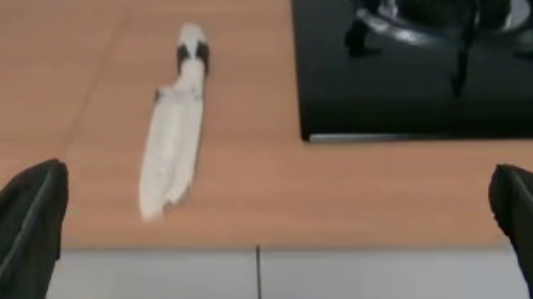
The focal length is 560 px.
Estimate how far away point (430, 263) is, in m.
0.345
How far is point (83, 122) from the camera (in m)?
0.443
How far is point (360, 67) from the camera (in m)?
0.482
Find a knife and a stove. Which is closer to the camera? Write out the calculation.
Knife: at (177, 105), depth ≈ 43.6 cm
Stove: at (494, 40), depth ≈ 50.7 cm
Compare the depths: 43.6 < 50.7
Closer: knife
